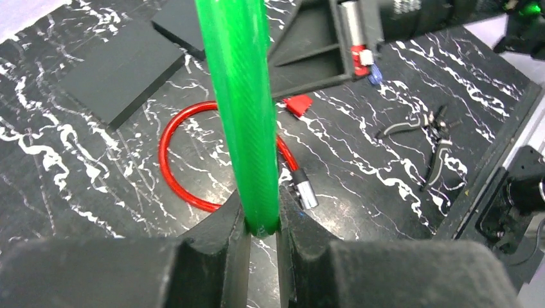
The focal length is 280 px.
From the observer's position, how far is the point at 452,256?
0.03 m

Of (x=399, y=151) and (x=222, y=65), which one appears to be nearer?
(x=222, y=65)

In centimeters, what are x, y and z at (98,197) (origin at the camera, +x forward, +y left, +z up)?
(38.5, 23.6, -5.8)

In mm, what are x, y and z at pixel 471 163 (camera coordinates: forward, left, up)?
(484, -359, -12)

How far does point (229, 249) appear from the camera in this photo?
0.07 m

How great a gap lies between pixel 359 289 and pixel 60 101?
50.8cm

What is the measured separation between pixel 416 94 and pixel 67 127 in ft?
1.90

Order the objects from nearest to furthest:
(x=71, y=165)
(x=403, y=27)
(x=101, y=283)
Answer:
1. (x=101, y=283)
2. (x=403, y=27)
3. (x=71, y=165)

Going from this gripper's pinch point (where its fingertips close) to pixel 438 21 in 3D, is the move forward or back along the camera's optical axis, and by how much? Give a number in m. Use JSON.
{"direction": "forward", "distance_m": 0.047}

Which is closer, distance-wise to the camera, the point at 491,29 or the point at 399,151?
the point at 399,151

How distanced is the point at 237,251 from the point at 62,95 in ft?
1.54

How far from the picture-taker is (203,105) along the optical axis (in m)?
0.43

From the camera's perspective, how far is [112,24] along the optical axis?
0.46 metres

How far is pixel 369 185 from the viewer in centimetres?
44.6

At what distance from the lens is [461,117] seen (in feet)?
1.66

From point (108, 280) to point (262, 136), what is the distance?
5.0cm

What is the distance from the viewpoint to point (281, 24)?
20.13 inches

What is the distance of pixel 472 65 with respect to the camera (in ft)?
1.78

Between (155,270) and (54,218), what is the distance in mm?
441

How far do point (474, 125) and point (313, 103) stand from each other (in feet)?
1.01

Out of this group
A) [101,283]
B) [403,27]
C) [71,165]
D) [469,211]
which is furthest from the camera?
[469,211]

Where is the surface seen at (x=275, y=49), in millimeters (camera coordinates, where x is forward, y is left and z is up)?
(201, -6, 78)

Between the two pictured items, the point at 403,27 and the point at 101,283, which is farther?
the point at 403,27

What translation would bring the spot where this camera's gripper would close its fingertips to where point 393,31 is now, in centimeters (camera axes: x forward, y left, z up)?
(4.9, -9.3, 10.8)

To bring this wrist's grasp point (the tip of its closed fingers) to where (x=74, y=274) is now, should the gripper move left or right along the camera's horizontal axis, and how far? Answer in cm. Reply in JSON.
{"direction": "left", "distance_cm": 1.9}

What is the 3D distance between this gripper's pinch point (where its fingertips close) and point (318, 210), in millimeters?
293

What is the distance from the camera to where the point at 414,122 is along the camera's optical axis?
0.48 metres
